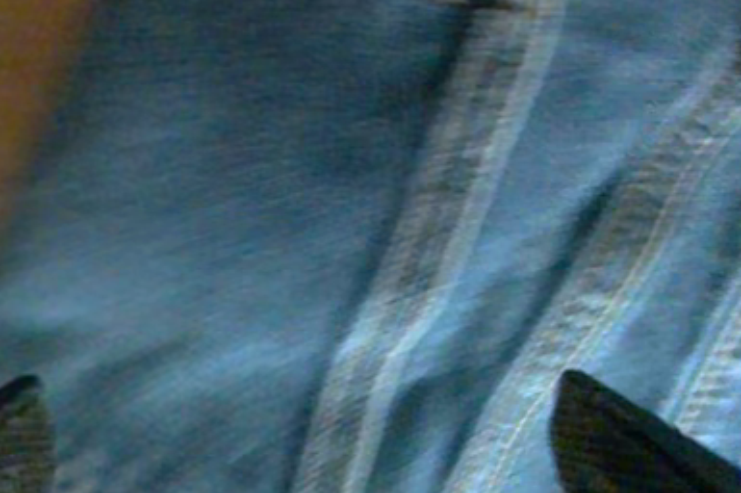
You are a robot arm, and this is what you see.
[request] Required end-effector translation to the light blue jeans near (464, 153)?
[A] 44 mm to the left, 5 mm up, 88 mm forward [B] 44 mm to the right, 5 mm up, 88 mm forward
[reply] B
